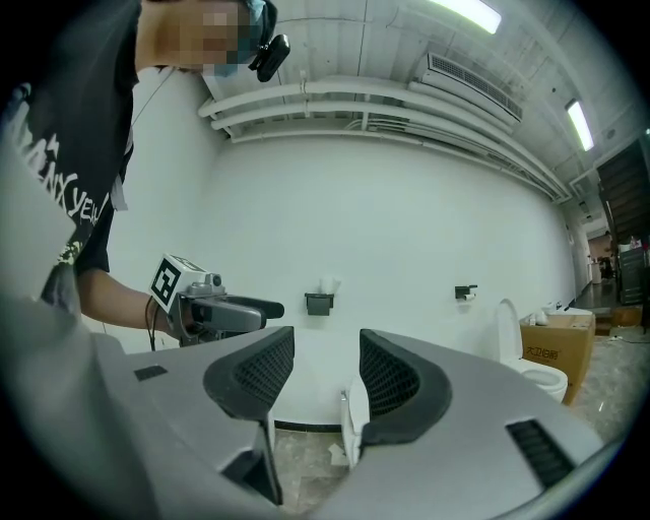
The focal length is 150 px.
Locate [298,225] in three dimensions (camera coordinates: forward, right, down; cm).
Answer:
(112.6, -20.9, -20.7)

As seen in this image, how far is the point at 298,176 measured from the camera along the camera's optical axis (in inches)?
48.51

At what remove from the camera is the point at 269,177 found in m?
1.240

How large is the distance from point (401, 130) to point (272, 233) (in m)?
1.643

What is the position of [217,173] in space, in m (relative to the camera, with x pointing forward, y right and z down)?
(1.290, -1.124, -0.838)

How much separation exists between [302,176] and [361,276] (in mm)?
963

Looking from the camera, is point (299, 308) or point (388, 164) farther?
point (388, 164)

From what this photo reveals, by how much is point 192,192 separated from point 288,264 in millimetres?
1184

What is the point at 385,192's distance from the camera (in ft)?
3.891

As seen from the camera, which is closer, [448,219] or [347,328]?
[347,328]

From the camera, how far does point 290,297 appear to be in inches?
39.65

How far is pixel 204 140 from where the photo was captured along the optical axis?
1.104 metres

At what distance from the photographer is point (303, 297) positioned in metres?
1.006

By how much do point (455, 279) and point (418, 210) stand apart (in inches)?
25.44

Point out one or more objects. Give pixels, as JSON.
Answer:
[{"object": "raised lid", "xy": [356, 420]}]

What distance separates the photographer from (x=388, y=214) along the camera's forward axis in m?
1.139

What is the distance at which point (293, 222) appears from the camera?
113.2 centimetres

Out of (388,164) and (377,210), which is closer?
(377,210)
